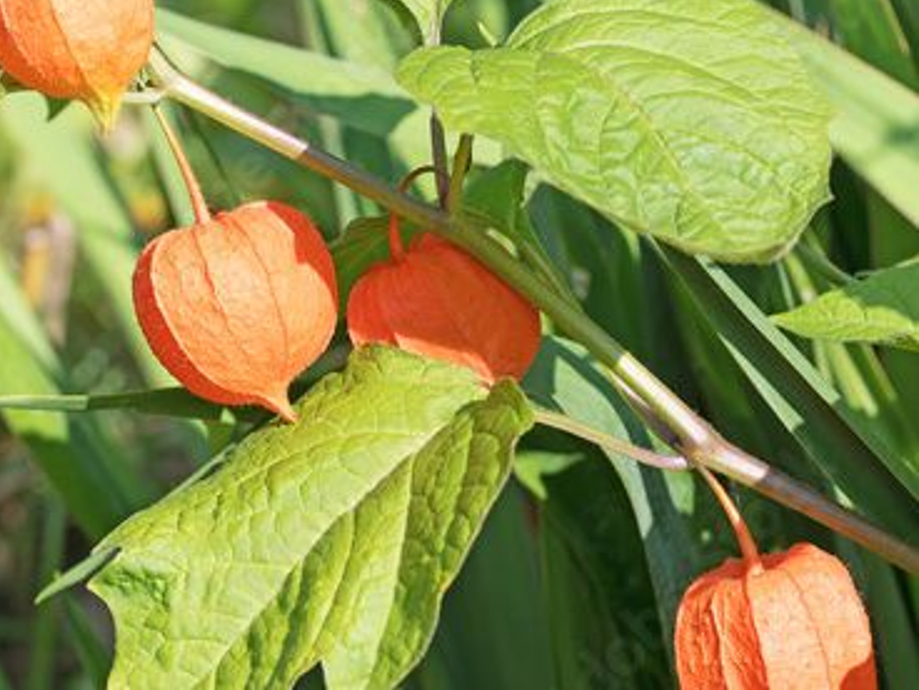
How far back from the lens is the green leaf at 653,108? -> about 46.7 centimeters
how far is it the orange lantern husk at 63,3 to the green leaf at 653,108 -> about 13.9 centimeters
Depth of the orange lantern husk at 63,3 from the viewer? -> about 47.1 centimeters
